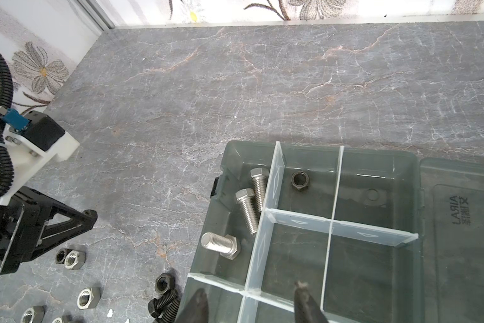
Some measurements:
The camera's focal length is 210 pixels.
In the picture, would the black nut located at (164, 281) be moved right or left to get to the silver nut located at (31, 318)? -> left
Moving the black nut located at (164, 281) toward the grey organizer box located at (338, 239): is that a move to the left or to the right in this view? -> right
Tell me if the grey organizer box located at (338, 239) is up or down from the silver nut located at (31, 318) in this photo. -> up
